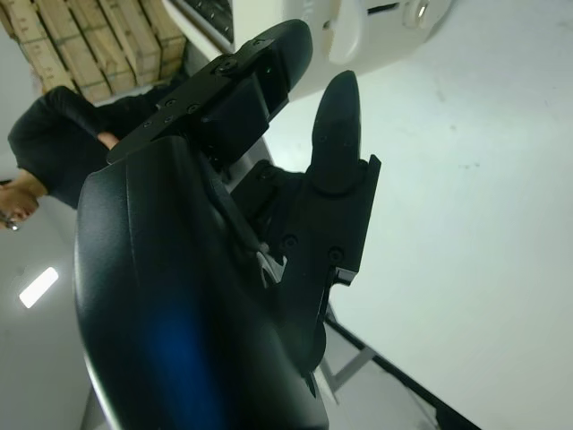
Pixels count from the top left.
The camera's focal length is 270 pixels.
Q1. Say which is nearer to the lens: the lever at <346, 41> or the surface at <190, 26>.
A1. lever at <346, 41>

